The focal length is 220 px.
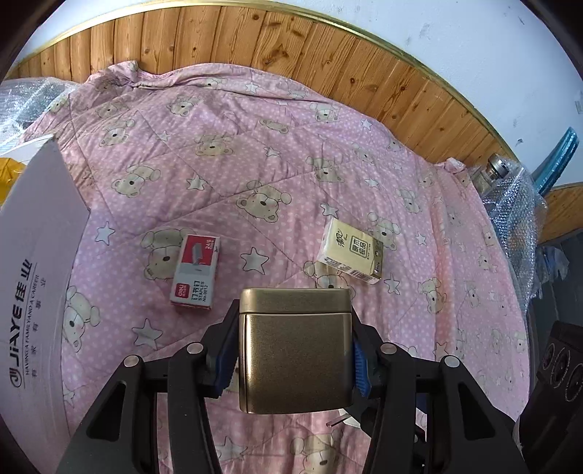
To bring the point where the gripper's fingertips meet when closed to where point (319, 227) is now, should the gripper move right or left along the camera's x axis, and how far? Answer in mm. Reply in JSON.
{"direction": "right", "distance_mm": 35}

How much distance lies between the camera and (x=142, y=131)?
264 millimetres

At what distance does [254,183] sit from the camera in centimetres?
27.8

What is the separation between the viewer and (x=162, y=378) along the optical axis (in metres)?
0.061

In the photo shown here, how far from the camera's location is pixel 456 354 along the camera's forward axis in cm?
23.6

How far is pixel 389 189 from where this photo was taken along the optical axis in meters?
0.370

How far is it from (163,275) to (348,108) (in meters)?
0.469

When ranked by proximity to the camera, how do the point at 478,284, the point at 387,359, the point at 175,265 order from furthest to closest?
the point at 478,284 > the point at 175,265 > the point at 387,359

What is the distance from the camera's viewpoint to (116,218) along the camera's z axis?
198mm

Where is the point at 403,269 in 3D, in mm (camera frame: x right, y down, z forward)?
(157, 32, 284)

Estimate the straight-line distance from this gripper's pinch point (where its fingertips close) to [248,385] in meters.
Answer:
0.059

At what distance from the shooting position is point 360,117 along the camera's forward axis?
40.1cm

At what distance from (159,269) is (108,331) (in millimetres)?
83

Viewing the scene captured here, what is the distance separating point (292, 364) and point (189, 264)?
14.5 centimetres

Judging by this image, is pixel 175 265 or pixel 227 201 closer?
pixel 175 265

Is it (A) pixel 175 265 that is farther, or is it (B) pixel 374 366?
(A) pixel 175 265

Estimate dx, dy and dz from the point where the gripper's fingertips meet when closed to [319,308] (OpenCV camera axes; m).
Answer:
(0.012, -0.009, -0.038)

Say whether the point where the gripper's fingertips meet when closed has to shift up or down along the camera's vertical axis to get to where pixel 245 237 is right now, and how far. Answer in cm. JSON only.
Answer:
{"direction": "up", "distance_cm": 4.5}

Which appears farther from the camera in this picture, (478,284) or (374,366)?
(478,284)

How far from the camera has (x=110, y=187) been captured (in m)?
0.212

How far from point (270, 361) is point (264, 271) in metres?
0.145

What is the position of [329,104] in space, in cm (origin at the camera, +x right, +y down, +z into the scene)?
(8.0, -29.9, 39.7)

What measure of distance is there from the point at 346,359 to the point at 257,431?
5.39 inches

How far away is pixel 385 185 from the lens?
1.221ft

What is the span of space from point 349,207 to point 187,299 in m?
0.241

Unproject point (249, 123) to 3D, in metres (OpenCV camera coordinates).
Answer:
(-0.070, -0.210, 0.337)

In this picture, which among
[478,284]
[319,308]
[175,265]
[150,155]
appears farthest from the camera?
[478,284]
